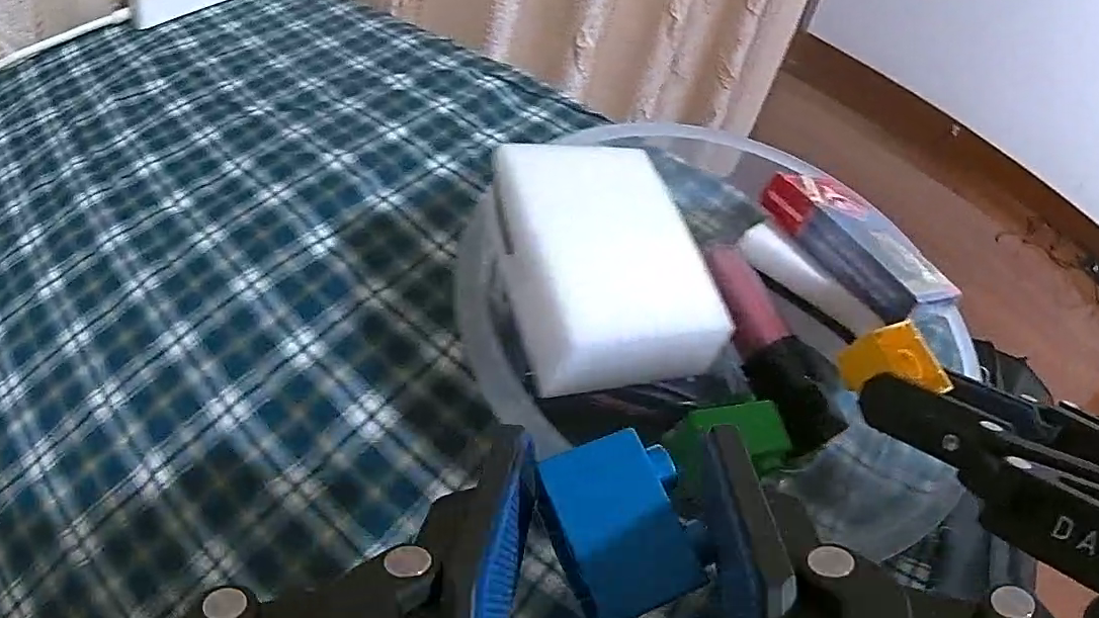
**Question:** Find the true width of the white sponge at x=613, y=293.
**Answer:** Roughly 0.064 metres.

